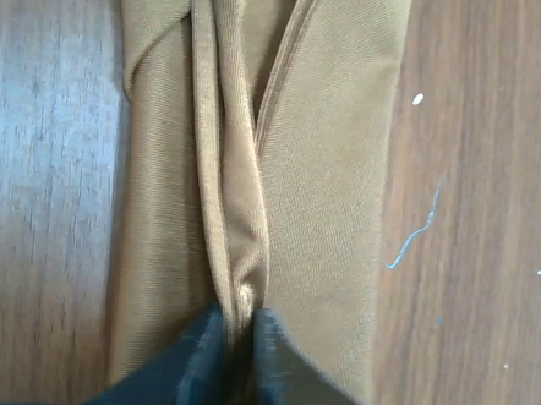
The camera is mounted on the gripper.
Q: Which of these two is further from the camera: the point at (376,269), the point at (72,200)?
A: I'd go with the point at (376,269).
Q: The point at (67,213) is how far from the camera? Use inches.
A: Around 5 in.
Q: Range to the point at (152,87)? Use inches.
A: Roughly 5 in from the viewpoint.
